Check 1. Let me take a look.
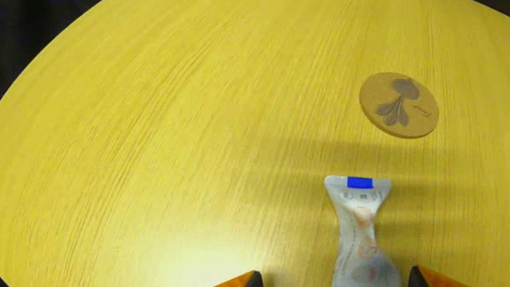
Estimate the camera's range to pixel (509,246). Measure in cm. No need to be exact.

15 centimeters.

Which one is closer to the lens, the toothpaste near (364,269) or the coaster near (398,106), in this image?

The toothpaste.

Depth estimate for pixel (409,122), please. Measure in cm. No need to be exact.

22 centimeters.

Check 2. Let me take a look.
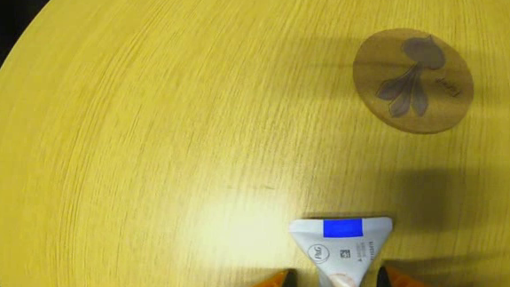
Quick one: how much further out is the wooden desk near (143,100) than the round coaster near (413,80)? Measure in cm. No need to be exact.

4 centimeters.

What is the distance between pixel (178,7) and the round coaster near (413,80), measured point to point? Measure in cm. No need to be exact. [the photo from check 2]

19 centimeters.

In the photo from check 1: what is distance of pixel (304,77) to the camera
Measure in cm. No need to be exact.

25 centimeters.

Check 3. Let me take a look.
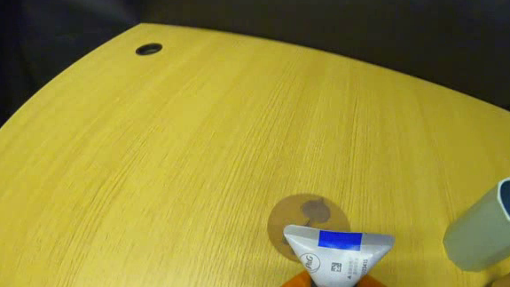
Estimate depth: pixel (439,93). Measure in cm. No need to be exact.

46 centimeters.

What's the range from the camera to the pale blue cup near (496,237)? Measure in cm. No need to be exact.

16 centimeters.

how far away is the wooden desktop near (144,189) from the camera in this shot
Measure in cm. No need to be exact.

28 centimeters.

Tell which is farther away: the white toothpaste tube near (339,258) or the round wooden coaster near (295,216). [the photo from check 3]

The round wooden coaster.

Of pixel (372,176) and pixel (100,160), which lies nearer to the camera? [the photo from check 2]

Pixel (372,176).

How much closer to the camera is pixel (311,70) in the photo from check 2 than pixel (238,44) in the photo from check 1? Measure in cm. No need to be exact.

12 centimeters.

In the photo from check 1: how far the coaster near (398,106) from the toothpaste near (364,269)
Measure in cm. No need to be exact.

16 centimeters.

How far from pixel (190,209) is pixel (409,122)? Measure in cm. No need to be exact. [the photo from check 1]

19 centimeters.

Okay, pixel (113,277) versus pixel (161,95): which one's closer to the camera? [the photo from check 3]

Pixel (113,277).

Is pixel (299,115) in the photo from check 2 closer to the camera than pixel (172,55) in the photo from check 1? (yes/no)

Yes.

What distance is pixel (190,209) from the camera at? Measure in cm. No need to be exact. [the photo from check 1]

20 centimeters.

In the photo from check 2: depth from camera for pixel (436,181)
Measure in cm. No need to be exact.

13 centimeters.

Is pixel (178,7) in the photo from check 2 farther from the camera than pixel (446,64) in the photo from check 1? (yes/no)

No.

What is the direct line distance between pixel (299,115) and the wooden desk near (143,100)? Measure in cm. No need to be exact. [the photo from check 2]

11 centimeters.

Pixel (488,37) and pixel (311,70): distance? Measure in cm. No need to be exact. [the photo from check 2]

14 centimeters.

